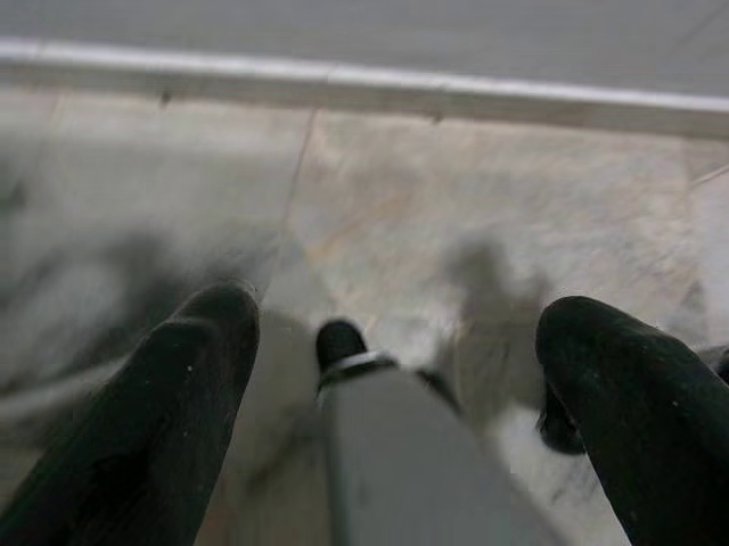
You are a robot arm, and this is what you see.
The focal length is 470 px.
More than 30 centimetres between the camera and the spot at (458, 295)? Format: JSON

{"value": true}

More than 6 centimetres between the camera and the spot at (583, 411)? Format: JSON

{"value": true}

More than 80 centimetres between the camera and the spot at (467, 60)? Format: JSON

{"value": false}

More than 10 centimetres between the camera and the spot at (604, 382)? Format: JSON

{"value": false}

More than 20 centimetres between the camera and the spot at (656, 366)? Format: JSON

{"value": false}

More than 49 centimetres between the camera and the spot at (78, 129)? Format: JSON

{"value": true}

